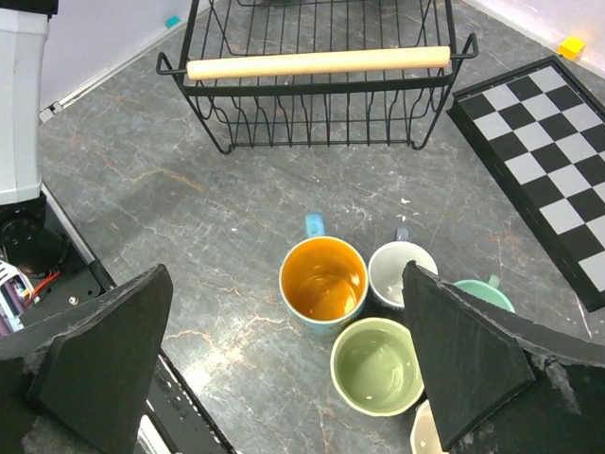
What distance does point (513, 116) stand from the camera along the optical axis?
537mm

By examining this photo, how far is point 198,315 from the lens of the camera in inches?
19.51

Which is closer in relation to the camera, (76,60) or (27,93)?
(27,93)

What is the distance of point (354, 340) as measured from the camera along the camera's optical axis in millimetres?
423

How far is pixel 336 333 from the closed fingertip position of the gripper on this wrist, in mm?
291

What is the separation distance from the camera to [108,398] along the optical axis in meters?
0.10

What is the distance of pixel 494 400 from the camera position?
8.4 cm

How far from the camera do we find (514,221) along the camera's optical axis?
0.52 metres

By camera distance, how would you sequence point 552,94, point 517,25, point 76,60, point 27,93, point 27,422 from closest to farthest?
1. point 27,422
2. point 27,93
3. point 552,94
4. point 517,25
5. point 76,60

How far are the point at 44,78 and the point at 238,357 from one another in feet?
1.94

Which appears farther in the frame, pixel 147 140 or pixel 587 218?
pixel 147 140

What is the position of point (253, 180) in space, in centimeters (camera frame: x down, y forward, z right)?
(-6.5, 57.0, -6.8)

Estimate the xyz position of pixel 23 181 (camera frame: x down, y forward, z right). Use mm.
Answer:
(-48, 414, -291)

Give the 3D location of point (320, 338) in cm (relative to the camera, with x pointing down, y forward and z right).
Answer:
(12.1, 44.5, 2.0)

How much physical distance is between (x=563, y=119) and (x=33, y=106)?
611 mm

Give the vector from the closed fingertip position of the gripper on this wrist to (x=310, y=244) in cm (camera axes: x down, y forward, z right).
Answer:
(0.0, 25.3, 1.4)

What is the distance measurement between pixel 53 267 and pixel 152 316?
0.47 metres

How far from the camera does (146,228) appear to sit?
551mm

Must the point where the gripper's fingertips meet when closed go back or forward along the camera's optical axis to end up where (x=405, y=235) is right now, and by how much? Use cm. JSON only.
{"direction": "forward", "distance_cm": 29.7}

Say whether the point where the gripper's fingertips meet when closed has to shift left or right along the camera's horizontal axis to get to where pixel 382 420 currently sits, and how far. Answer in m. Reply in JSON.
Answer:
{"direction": "right", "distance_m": 0.091}

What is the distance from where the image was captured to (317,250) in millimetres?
418

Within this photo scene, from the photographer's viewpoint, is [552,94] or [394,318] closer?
[394,318]

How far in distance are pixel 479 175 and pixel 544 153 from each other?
7.7cm

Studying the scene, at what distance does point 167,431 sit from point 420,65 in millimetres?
459

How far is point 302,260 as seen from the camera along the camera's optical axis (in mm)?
423

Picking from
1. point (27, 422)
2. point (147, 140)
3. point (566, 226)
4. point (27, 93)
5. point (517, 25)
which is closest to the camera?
point (27, 422)

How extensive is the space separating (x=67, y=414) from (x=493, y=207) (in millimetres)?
538
